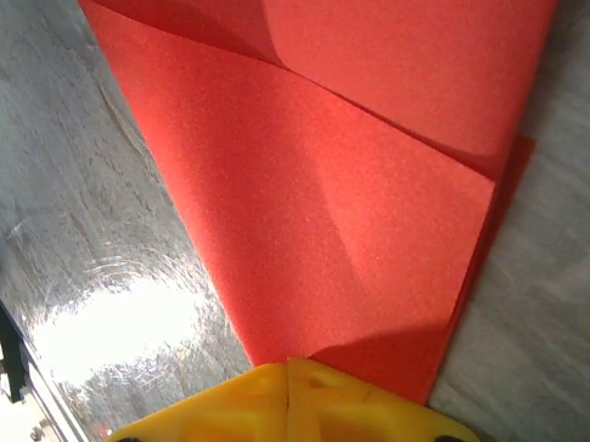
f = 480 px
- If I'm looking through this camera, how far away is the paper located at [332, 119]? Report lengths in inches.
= 2.7
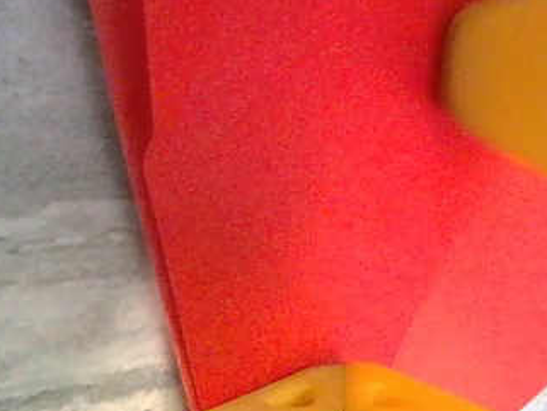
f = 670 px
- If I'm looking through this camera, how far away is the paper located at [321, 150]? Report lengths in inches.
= 3.2
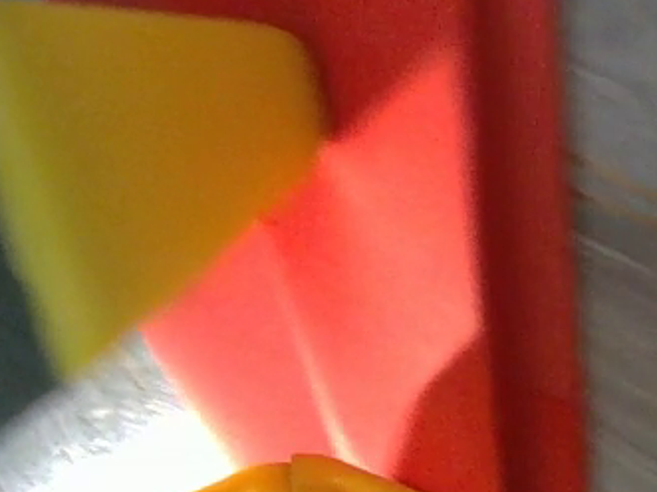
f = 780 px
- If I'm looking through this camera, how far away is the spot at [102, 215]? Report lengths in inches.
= 2.7
